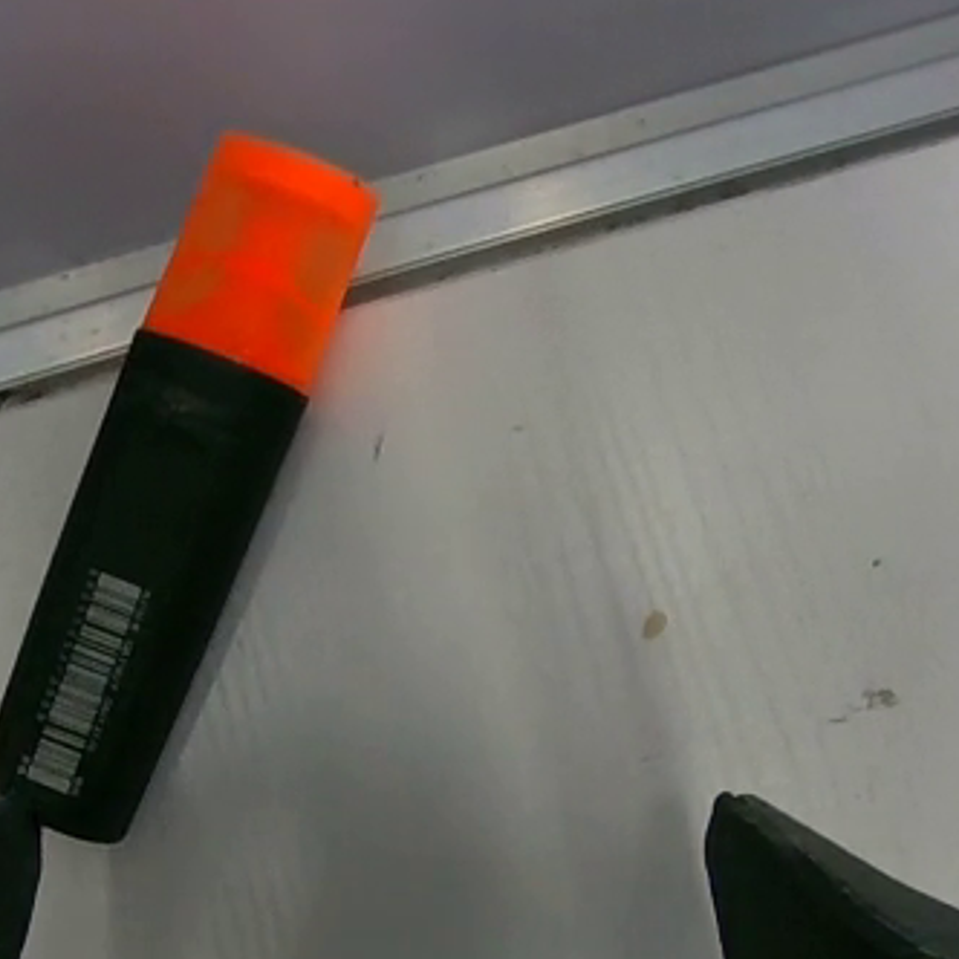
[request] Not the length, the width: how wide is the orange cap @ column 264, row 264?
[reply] 25 mm
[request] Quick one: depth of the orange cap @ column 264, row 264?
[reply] 163 mm
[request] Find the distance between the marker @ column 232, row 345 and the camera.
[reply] 162 mm
